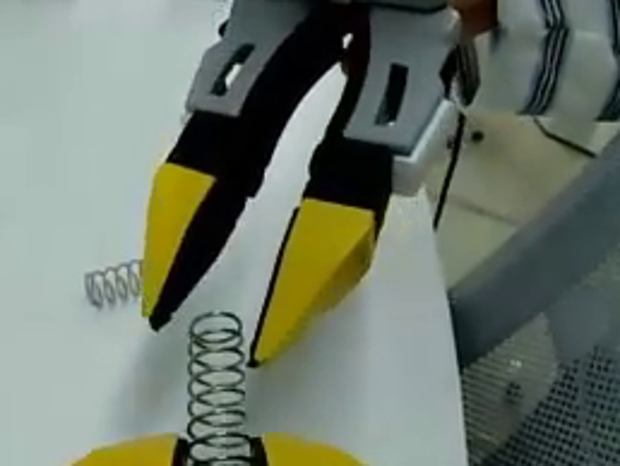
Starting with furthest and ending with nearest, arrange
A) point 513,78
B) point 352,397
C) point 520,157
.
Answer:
point 520,157 > point 513,78 > point 352,397

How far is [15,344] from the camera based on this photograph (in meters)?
0.17

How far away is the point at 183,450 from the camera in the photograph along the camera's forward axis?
9.9cm

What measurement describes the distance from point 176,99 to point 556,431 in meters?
0.35

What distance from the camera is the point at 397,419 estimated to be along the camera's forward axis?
206 mm

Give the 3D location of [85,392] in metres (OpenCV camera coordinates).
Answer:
(-0.082, 0.061, 0.170)

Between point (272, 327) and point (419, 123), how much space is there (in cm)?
7.4

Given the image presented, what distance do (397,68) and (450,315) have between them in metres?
0.16

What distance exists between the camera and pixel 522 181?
2671 millimetres

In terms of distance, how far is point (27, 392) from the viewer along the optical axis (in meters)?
0.16

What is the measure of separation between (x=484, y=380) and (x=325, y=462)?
0.647ft

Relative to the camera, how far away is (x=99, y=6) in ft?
1.77

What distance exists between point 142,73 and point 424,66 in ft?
1.04

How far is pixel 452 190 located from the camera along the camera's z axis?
2.30 m

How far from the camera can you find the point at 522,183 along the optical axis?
8.621 feet

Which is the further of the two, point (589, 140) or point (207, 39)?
point (589, 140)

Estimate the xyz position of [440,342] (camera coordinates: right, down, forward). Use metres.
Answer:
(0.068, 0.056, 0.253)

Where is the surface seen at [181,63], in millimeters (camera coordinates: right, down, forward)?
(-117, -157, 442)

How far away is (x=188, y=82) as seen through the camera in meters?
0.41

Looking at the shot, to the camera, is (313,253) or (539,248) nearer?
(313,253)

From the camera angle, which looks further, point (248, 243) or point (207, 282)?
point (248, 243)

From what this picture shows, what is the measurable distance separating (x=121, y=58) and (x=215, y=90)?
30.7 centimetres

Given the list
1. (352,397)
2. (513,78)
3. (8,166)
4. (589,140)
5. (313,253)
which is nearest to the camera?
(313,253)
